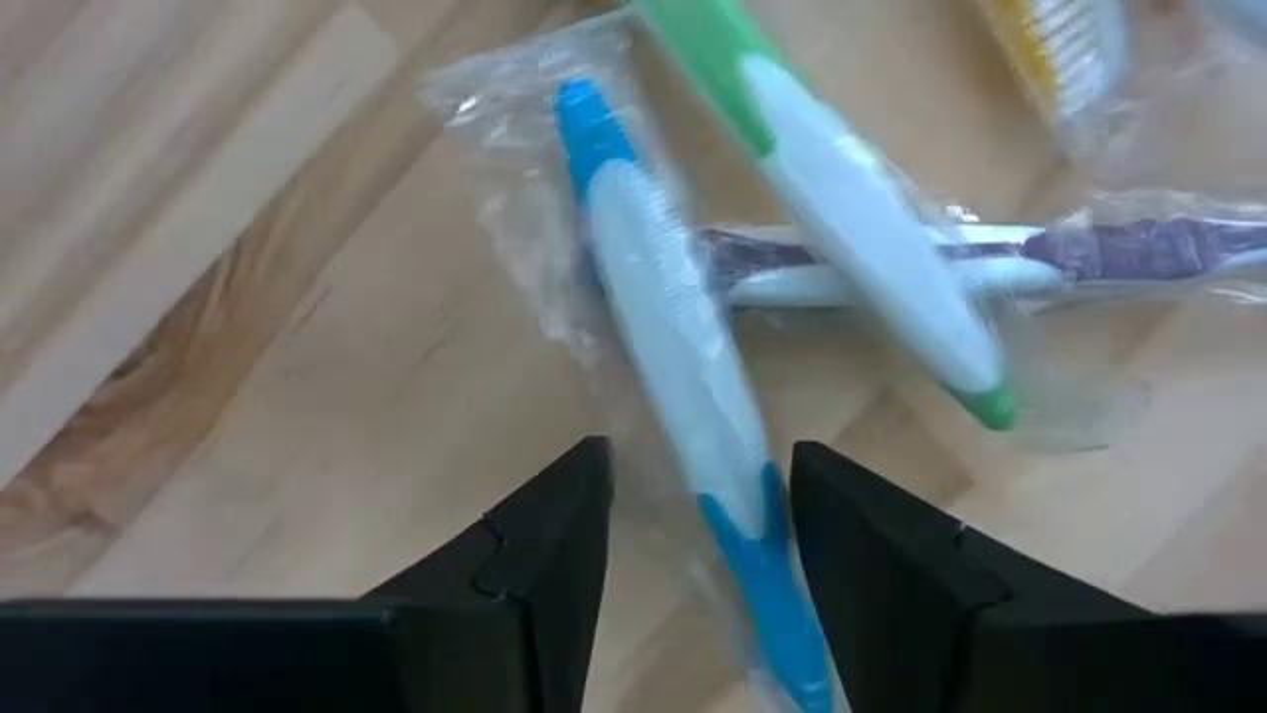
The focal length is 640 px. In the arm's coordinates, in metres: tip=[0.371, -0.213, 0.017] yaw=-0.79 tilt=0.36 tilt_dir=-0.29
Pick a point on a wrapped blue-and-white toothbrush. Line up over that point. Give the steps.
Wrapped blue-and-white toothbrush: pixel (674, 387)
Spot straight below the gripper: (697, 474)
Offset right in the image: about -0.007 m
Offset up in the image: about 0.017 m
Image right, in the arm's axes = (cos(yaw), sin(yaw)) = (cos(-0.79), sin(-0.79)) = (0.704, -0.710)
Image up, in the arm's axes = (-sin(yaw), cos(yaw)) = (0.710, 0.704)
Move = offset right * image right + offset up * image up = -0.007 * (0.704, -0.710) + 0.017 * (0.710, 0.704) = (0.007, 0.017) m
Target = tip + move = (0.371, -0.213) + (0.007, 0.017) = (0.378, -0.196) m
Length of the move = sqrt(0.007^2 + 0.017^2) = 0.018 m
Already lined up (within 0.02 m)? 0.018 < 0.02, so yes
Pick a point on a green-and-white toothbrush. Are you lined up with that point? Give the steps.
Green-and-white toothbrush: pixel (852, 220)
Spot straight below the gripper: (697, 474)
Offset right in the image: about 0.020 m
Offset up in the image: about 0.042 m
Image right, in the arm's axes = (cos(yaw), sin(yaw)) = (cos(-0.79), sin(-0.79)) = (0.704, -0.710)
Image up, in the arm's axes = (-sin(yaw), cos(yaw)) = (0.710, 0.704)
Move = offset right * image right + offset up * image up = 0.020 * (0.704, -0.710) + 0.042 * (0.710, 0.704) = (0.044, 0.015) m
Target = tip + move = (0.371, -0.213) + (0.044, 0.015) = (0.415, -0.198) m
Length of the move = sqrt(0.044^2 + 0.015^2) = 0.046 m
Lined up (within 0.02 m)? 0.046 >= 0.02, so no
